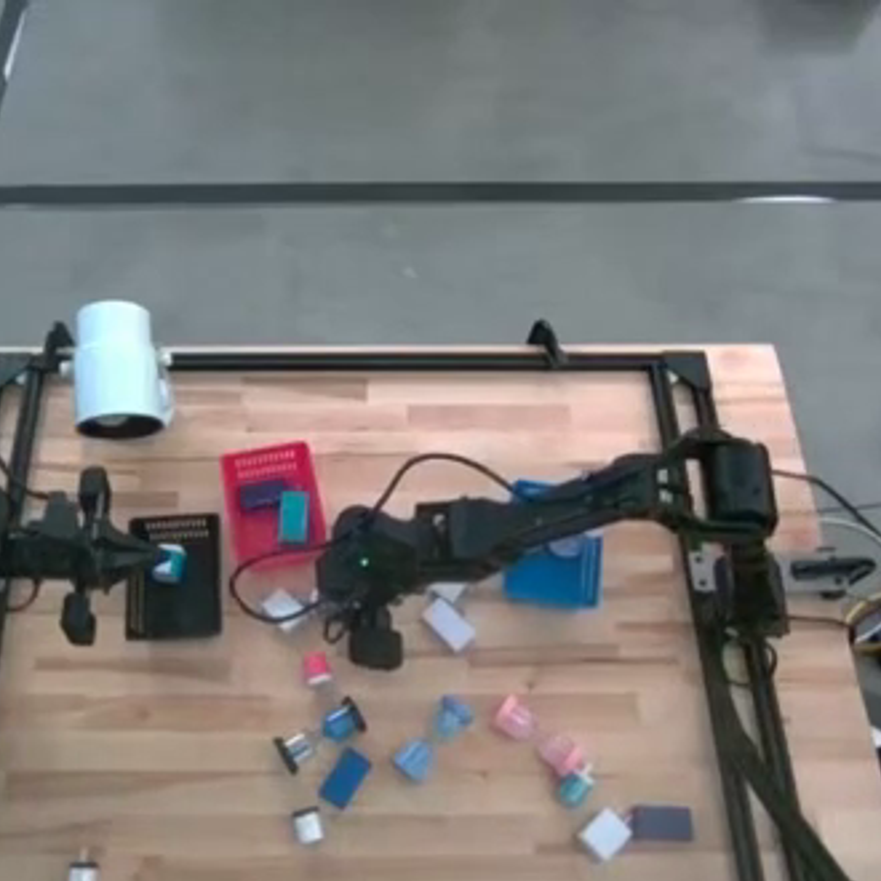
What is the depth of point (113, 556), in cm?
88.4
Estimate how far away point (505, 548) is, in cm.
81.4
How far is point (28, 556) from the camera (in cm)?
86.2
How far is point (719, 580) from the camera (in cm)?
90.7
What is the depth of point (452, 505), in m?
0.85
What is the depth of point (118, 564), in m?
0.88
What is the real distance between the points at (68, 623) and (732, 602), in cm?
68.1
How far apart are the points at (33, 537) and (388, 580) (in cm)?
37.4
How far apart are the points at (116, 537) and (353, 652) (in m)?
0.28
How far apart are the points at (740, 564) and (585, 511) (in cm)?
19.8
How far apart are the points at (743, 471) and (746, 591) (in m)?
0.24
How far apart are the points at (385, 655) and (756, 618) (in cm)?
39.5
